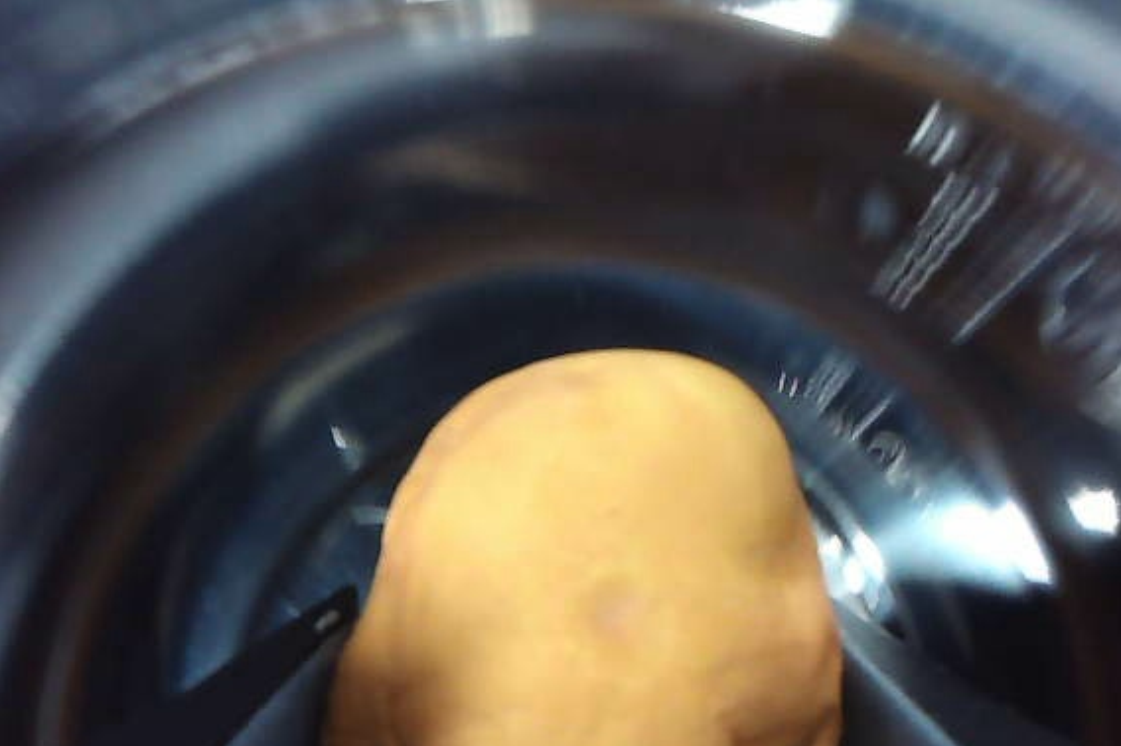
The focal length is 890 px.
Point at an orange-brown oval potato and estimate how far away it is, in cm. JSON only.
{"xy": [593, 648], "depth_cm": 8.4}
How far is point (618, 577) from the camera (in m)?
0.087
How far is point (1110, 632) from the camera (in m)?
0.132
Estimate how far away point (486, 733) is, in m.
0.084
